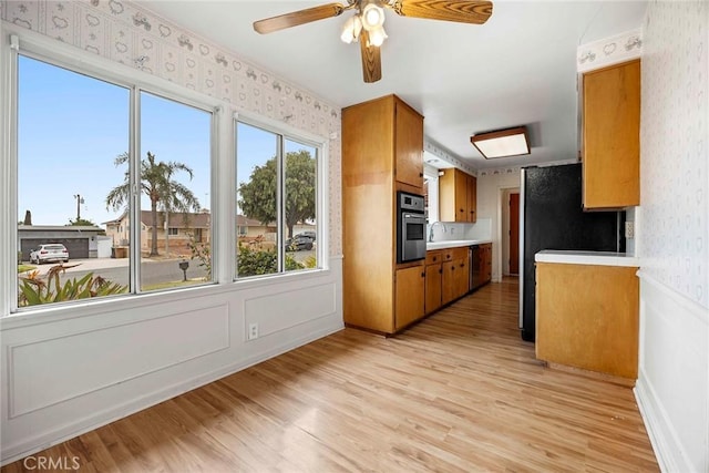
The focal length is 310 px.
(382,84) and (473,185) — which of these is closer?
(382,84)

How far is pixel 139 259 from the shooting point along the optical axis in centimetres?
199

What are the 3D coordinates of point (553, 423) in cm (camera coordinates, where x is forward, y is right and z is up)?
(171, 109, -103)

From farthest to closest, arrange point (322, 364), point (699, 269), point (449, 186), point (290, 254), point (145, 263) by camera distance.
point (449, 186), point (290, 254), point (322, 364), point (145, 263), point (699, 269)

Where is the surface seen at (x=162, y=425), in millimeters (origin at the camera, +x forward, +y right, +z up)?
(1722, -1063, -1048)

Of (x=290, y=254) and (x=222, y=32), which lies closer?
(x=222, y=32)

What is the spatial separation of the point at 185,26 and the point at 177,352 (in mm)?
2172

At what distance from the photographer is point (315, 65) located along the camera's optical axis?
2.56 m

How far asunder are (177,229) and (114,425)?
121 cm

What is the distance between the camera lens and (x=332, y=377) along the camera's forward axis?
2291mm

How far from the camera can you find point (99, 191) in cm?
186

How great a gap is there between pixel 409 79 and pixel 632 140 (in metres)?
1.70

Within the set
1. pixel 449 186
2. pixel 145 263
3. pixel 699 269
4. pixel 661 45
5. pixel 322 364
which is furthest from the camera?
pixel 449 186

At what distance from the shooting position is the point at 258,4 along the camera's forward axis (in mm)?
1870

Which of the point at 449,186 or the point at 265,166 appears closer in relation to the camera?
the point at 265,166

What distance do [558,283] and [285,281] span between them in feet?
7.25

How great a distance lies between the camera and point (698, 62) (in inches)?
44.3

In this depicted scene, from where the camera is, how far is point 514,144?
14.3 feet

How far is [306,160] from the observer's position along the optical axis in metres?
3.20

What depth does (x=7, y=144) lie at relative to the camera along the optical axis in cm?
148

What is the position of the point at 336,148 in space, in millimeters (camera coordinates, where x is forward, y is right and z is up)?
(3379, -198, 950)

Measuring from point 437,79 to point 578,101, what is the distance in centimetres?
151

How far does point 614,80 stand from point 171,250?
3303 millimetres
